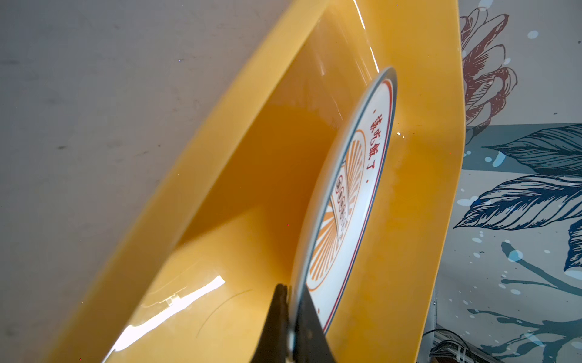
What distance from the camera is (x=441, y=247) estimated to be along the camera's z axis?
0.207 m

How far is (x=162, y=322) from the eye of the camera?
102 mm

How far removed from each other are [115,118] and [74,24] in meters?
0.032

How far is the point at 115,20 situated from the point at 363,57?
186mm

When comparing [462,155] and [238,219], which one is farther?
[462,155]

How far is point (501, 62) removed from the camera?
0.342m

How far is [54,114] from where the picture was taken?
7.3 centimetres

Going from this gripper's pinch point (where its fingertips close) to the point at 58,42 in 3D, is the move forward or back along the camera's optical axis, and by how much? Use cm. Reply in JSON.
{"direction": "back", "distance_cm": 2.3}

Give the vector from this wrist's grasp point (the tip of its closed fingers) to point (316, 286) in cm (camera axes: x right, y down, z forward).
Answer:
(1.9, 2.2, 5.0)

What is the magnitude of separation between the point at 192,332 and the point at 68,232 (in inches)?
3.03

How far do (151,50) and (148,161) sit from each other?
4.6 centimetres

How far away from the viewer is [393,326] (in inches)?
7.66

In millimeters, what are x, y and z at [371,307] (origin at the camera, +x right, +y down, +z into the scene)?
(84, 125, 209)

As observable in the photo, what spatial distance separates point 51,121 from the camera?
0.239 ft

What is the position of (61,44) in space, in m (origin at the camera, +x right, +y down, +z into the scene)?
(-0.081, -0.044, 0.073)

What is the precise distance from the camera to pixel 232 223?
0.400 ft

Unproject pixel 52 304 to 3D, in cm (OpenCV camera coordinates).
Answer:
(-9.1, 4.6, 7.8)

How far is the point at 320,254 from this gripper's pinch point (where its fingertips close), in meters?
0.053

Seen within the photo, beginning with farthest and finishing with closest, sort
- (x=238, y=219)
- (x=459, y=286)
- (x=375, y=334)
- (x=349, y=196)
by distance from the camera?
(x=459, y=286) > (x=375, y=334) > (x=349, y=196) > (x=238, y=219)

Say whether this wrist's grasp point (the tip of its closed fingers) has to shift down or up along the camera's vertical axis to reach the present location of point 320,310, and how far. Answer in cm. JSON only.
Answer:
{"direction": "down", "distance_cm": 4.2}

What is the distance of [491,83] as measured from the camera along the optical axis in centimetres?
36.0

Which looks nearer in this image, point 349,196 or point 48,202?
point 48,202

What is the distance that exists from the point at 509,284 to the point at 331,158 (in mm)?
627

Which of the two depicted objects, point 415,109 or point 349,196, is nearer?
point 349,196

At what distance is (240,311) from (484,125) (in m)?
0.503

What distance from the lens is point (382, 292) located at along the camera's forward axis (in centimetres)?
21.2

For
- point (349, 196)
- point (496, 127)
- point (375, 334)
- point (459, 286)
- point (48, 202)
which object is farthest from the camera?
point (459, 286)
